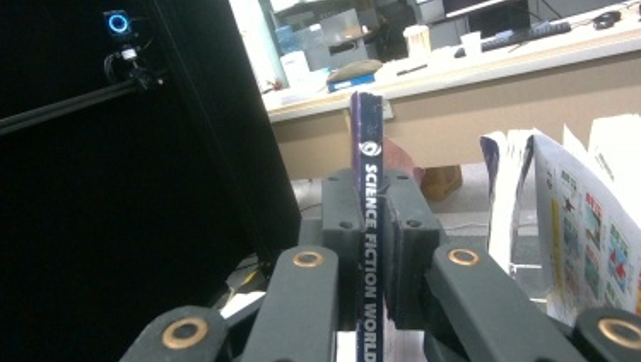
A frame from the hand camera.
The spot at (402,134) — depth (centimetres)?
162.3

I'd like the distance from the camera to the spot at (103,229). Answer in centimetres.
125.9

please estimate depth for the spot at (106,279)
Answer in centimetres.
126.4

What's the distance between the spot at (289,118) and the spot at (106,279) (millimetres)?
1025

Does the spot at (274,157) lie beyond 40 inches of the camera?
Yes.

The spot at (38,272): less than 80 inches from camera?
Yes.

